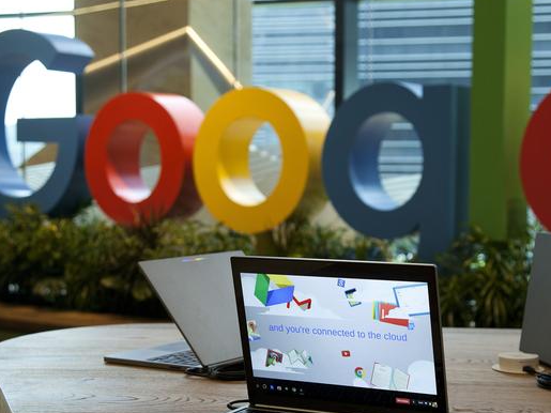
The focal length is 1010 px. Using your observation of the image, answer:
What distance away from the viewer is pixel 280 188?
6709 mm

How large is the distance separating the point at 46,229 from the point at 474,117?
3328 millimetres

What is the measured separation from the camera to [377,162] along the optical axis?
6.65 m

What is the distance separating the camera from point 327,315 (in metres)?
2.06

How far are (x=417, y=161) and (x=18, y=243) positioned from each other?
313 cm

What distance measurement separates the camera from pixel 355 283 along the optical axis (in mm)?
2035

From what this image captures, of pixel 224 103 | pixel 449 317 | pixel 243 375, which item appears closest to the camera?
pixel 243 375

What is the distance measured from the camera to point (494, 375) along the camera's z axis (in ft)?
8.45

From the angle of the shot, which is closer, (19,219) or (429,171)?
(429,171)

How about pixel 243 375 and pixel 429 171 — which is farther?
pixel 429 171

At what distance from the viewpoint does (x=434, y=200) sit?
6.06 meters

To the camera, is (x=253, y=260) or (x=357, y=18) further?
(x=357, y=18)

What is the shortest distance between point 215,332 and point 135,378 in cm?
25

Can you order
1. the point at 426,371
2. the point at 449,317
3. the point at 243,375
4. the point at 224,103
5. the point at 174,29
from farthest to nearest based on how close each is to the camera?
the point at 174,29 → the point at 224,103 → the point at 449,317 → the point at 243,375 → the point at 426,371

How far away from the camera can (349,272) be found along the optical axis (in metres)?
2.04

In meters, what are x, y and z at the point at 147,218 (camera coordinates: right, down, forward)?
(-0.91, 0.09, 7.21)

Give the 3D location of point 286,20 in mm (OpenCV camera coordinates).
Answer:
(90, -1563, 8539)

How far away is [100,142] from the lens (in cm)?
760

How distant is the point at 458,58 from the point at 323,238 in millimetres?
2151

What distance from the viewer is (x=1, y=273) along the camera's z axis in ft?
24.7

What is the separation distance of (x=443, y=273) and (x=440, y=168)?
64 cm

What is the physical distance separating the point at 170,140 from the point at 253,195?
724mm

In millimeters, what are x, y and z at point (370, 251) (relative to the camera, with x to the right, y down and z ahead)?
(647, 309, 6870)
